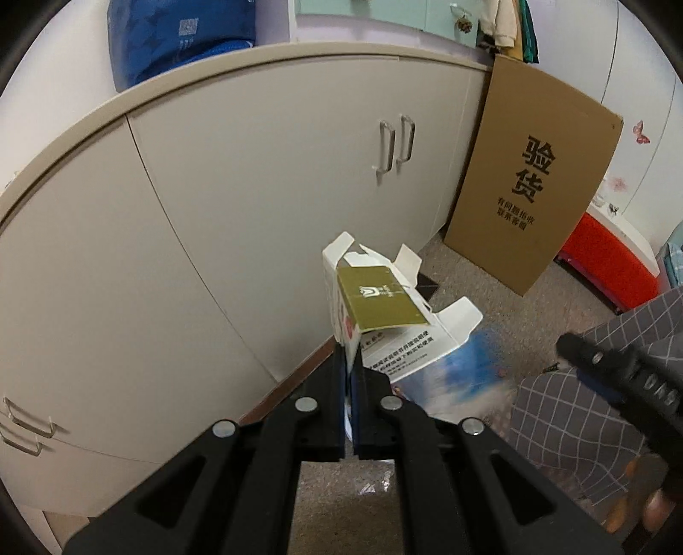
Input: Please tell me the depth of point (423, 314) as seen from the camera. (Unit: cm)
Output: 10.9 cm
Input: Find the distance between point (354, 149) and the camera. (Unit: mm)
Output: 360 mm
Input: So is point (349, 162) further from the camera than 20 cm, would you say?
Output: Yep
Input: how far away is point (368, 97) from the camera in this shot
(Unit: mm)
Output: 307 mm
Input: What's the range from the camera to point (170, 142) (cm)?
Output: 16.5 cm
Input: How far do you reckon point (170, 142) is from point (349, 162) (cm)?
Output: 26.8 cm
